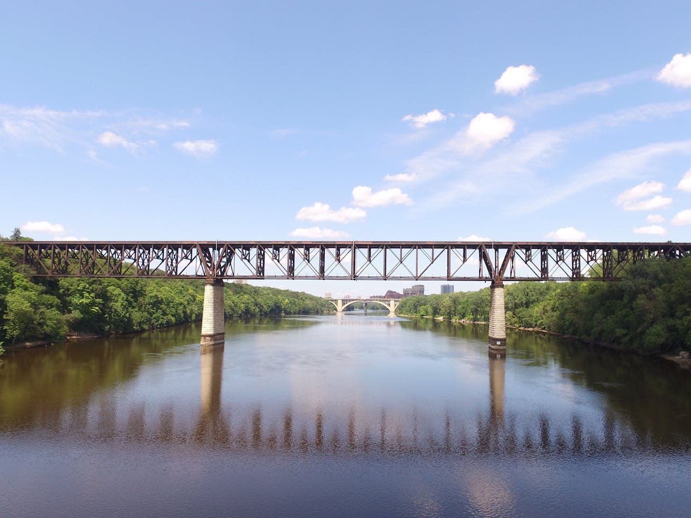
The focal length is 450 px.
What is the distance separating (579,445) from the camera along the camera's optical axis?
27.3m

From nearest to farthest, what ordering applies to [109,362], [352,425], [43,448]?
[43,448]
[352,425]
[109,362]

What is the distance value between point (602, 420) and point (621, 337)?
44.0 m

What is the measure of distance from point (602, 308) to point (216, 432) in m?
72.0

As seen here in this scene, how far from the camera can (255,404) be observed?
121ft

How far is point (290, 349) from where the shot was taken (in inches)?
3023

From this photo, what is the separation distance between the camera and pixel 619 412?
34708mm

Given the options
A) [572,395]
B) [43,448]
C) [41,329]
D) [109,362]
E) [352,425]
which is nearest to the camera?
[43,448]

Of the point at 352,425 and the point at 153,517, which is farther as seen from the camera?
the point at 352,425

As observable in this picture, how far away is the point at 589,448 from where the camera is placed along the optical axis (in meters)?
26.5

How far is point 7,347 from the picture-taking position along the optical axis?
6298 centimetres

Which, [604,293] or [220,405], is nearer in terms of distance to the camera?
[220,405]

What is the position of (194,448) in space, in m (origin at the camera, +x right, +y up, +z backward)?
(-8.59, -10.85, -25.90)

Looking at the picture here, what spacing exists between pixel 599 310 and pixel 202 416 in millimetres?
71386

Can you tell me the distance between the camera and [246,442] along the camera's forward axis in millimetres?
27170

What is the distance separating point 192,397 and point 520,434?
2649 centimetres

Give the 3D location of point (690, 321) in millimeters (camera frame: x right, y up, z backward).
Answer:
(42526, -7715, -55603)

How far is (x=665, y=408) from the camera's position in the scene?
35.7 meters

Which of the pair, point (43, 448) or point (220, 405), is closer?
point (43, 448)

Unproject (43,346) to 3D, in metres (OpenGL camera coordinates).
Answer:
(-46.13, -13.43, -69.60)

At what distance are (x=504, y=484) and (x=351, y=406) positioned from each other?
1663 cm

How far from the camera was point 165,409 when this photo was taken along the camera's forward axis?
35.0 metres

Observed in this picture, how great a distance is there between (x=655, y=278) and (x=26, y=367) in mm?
83100
